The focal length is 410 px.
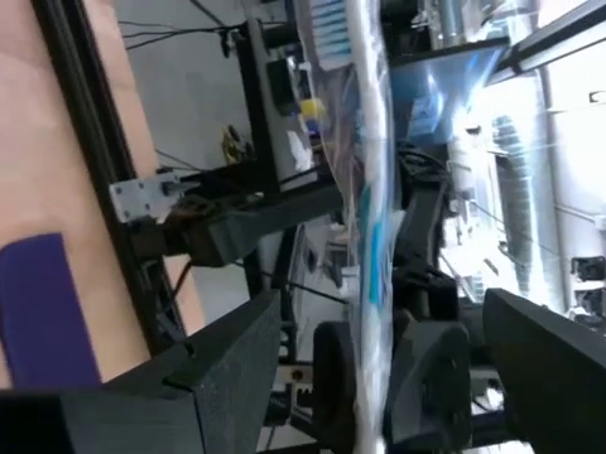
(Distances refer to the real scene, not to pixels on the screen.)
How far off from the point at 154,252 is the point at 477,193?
172.52 inches

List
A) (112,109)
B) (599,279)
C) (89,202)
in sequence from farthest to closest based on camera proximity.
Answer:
(599,279) > (112,109) > (89,202)

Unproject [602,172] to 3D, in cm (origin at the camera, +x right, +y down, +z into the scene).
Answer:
(253.0, -46.6, 319.9)

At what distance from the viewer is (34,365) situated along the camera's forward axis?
0.396 meters

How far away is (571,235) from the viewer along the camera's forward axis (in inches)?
145.09

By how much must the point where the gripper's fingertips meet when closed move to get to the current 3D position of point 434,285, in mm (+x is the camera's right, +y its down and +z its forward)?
(83, 26, 206)

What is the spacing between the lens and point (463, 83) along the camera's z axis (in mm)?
995

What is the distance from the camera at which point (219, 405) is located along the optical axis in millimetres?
68

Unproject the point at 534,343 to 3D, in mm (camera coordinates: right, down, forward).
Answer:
(47, 24, 78)

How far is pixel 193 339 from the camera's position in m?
0.079

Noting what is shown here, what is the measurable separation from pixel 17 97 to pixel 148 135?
0.234 metres

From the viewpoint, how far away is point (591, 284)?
340.5cm

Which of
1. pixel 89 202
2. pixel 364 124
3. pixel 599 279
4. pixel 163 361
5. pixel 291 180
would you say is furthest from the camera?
pixel 599 279

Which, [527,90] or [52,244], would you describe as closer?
[52,244]

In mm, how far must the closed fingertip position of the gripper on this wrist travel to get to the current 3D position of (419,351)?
78

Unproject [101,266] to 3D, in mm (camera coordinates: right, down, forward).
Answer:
(-240, 48, 515)

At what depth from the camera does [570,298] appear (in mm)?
3723

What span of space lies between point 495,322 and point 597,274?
13.711 ft

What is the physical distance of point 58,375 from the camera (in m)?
0.419

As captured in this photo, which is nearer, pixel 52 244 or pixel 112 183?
pixel 52 244

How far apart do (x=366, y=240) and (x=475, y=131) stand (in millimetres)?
4704

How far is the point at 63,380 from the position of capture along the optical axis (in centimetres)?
42.3

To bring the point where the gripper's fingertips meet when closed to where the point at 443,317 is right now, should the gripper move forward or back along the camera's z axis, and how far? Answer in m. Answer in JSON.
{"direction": "forward", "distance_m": 0.209}

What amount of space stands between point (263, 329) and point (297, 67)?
103.0cm

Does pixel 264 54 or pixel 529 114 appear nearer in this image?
pixel 264 54

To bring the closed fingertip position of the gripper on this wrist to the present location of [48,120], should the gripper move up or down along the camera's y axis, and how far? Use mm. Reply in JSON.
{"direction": "up", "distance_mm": 138}

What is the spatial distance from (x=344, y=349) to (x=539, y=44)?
284.8cm
